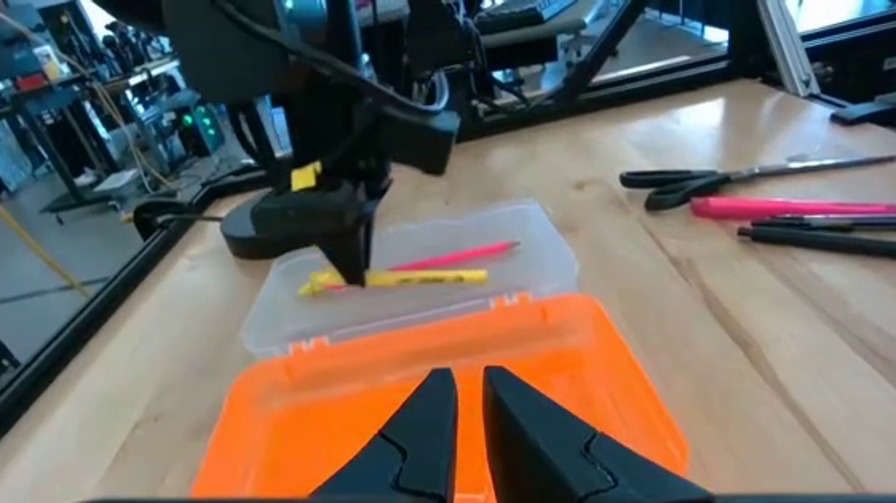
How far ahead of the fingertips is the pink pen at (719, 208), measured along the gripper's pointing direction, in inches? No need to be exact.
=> 11in along the approach axis.
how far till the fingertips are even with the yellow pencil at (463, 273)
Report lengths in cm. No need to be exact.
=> Around 28cm forward.
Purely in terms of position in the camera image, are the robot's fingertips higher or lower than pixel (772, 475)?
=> The robot's fingertips are higher in the camera image.
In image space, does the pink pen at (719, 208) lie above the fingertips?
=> Yes.
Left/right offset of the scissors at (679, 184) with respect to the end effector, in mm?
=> Should be 209mm right.
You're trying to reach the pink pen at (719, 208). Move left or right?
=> Going by the photo, right.
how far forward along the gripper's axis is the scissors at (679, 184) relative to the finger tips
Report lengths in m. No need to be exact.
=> Approx. 0.34m.
